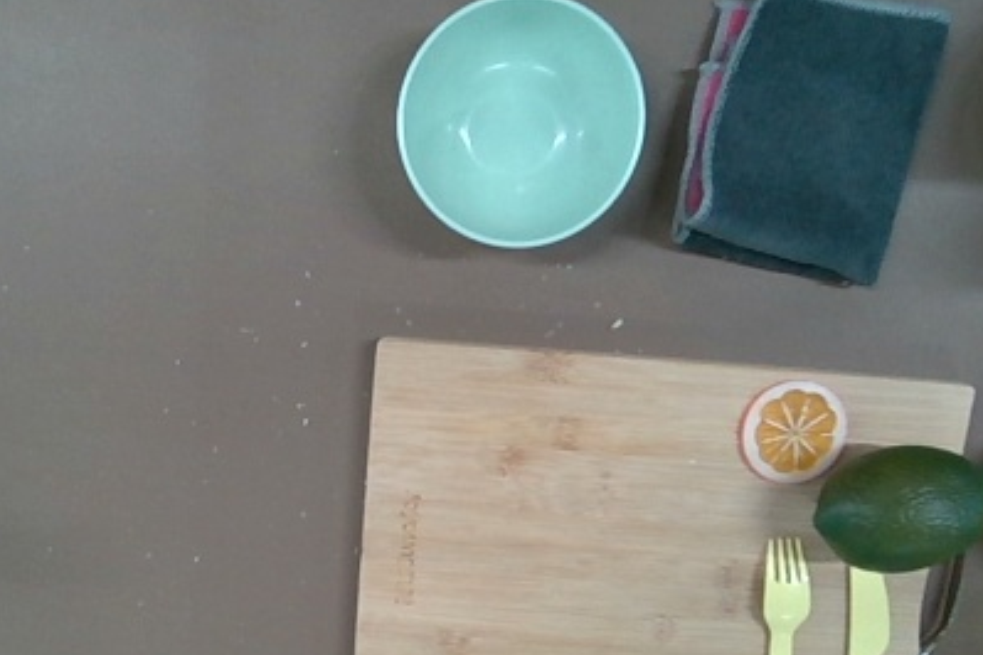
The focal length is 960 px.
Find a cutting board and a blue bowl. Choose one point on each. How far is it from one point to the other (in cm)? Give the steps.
Cutting board: at (567, 523), depth ~ 54.4 cm
Blue bowl: at (523, 99), depth ~ 49.5 cm
Offset across the image ~ 22.7 cm
Depth offset = 54.4 - 49.5 = 4.9 cm
Distance = sqrt(offset across the image**2 + depth offset**2) = sqrt(22.7**2 + 4.9**2) = 23.2 cm
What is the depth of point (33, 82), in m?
0.52
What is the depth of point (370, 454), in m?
0.54
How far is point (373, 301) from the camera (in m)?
0.54
